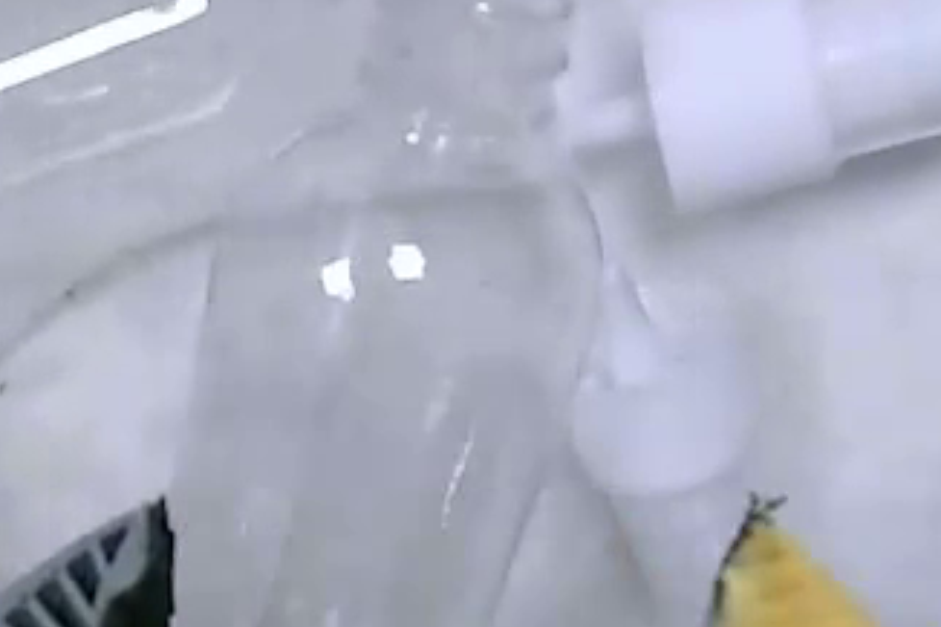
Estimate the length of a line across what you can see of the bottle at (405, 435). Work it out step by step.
True span ~ 5.2 cm
Endpoints: (196, 387), (551, 469)
Span in pixels = sqrt((551 - 196)**2 + (469 - 387)**2) = 364 px
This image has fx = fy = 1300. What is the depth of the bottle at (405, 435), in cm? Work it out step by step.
Distance = focal length * true span / span in pixels = 1300 * 5.2 / 364 = 18.6 cm
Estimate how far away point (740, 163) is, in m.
0.159
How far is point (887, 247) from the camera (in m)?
0.162
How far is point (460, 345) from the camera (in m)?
0.179
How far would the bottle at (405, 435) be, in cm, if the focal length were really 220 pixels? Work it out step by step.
Distance = focal length * true span / span in pixels = 220 * 5.2 / 364 = 3.1 cm
